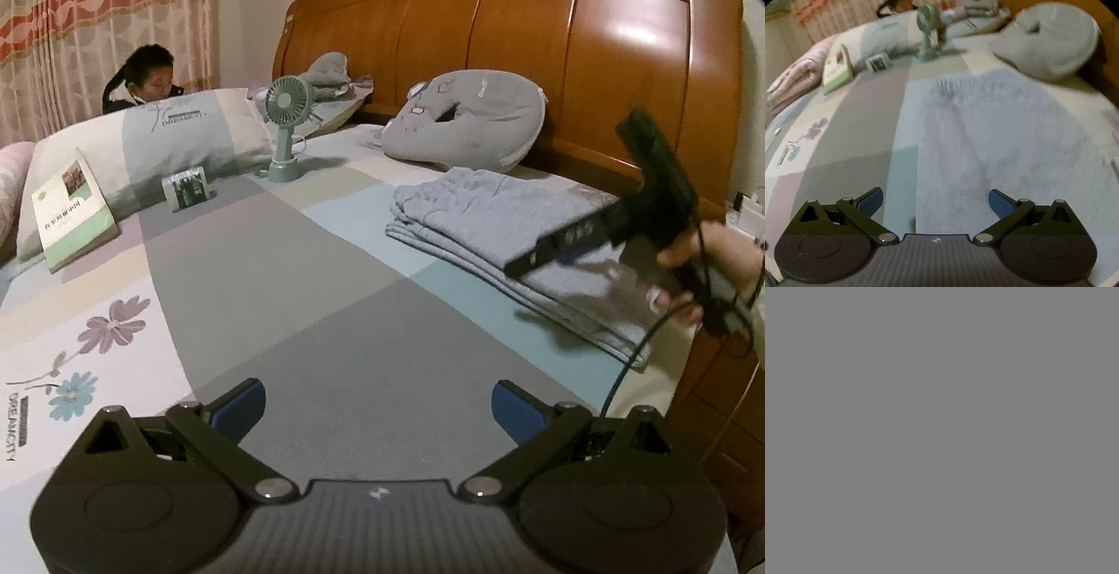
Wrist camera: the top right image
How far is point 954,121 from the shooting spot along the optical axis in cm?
21.1

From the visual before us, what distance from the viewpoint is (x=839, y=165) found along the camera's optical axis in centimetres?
26.4

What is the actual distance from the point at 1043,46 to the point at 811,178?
563mm

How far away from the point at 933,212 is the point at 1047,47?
14.73 inches

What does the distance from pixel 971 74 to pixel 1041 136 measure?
26.4 cm

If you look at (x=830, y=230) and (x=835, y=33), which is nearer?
(x=830, y=230)

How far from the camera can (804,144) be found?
0.37 metres

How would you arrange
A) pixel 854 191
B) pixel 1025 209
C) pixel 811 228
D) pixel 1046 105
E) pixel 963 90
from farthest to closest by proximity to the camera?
1. pixel 963 90
2. pixel 854 191
3. pixel 1046 105
4. pixel 1025 209
5. pixel 811 228

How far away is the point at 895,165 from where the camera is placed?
0.23 metres

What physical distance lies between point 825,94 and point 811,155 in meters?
0.45

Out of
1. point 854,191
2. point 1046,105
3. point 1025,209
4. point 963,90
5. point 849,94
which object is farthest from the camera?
point 849,94

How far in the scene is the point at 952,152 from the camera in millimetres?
178

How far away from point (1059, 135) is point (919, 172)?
168mm

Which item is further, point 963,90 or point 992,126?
point 963,90

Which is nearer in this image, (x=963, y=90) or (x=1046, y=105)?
(x=1046, y=105)

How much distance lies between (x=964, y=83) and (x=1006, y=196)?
212 millimetres

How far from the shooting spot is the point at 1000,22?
60.0 cm

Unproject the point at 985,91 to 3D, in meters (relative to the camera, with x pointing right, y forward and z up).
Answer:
(0.074, 0.235, 0.094)

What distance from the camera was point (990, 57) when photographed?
1.354 ft

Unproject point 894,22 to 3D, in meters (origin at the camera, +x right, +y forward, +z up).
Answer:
(-0.193, 0.549, 0.584)

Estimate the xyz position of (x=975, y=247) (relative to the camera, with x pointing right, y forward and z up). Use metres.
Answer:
(0.014, 0.052, -0.035)

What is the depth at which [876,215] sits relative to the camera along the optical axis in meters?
0.19

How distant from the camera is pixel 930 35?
445mm
